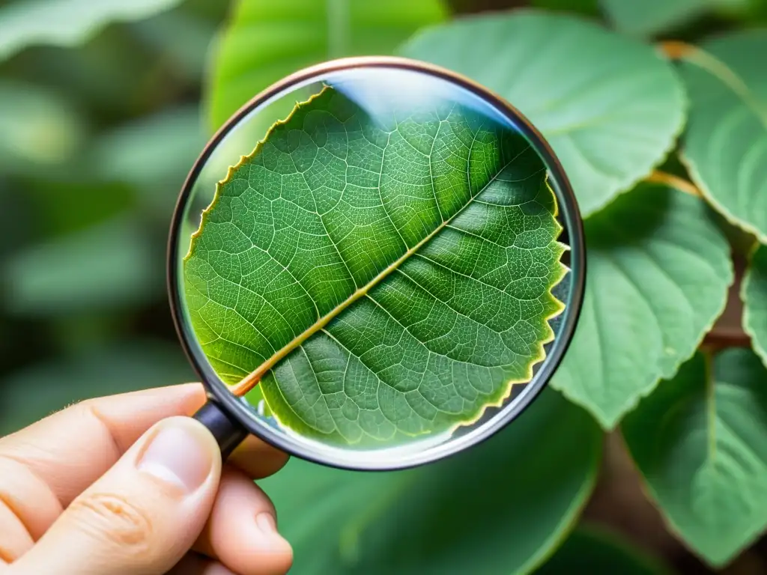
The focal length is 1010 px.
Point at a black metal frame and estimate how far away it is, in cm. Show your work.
Pixel: (241, 409)
Opposite edges: (204, 385), (556, 161)
Span in pixels = √((556 - 204)² + (385 - 161)²) = 417 px
Actual span ≈ 9.6 cm
Depth = focal length × actual span / span in pixels = 1010 × 9.6 / 417 = 23.3 cm
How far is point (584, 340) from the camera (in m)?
0.26
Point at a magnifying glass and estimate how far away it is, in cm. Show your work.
Pixel: (374, 266)
Opposite edges: (195, 416), (542, 140)
Span in pixels = √((542 - 195)² + (416 - 140)²) = 443 px
Actual span ≈ 10.2 cm
Depth = focal length × actual span / span in pixels = 1010 × 10.2 / 443 = 23.3 cm
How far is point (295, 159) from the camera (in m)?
0.23
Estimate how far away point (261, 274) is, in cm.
23.3
